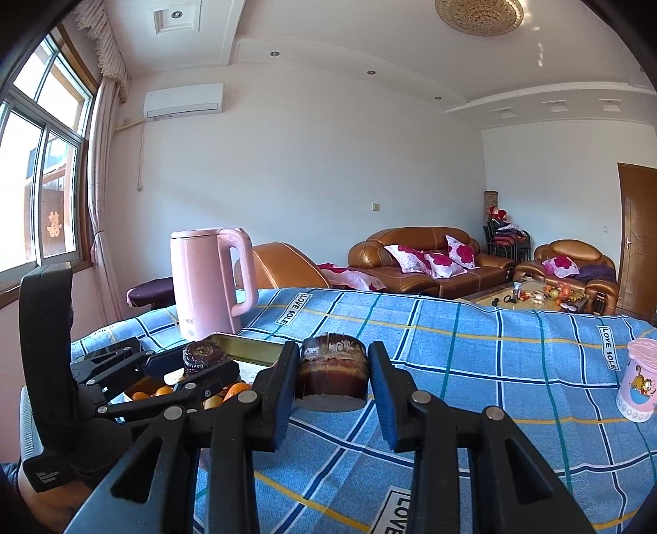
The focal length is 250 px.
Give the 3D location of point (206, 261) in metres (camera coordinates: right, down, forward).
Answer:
(-0.229, -0.039, 0.422)

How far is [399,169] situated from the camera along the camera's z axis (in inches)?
111.96

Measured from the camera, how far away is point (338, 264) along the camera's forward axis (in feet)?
8.924

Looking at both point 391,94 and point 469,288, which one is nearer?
point 469,288

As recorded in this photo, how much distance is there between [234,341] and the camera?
371mm

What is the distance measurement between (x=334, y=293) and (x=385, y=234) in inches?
91.53

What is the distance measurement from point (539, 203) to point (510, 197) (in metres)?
0.570

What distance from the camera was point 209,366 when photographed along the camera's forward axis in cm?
16.0

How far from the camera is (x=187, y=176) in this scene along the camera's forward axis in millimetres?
1898

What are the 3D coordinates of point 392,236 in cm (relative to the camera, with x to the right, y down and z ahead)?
(66.5, -50.5, 268.1)

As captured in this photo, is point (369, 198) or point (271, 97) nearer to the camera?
point (271, 97)

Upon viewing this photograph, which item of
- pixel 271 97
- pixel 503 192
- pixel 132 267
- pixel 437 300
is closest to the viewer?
pixel 437 300

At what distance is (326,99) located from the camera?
2.286 metres

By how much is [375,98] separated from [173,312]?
3249mm

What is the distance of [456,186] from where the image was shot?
331.4 cm

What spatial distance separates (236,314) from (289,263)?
2.775ft

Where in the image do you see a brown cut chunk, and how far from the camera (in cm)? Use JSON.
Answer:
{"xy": [331, 373], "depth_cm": 10.0}

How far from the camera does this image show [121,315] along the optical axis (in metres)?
1.557
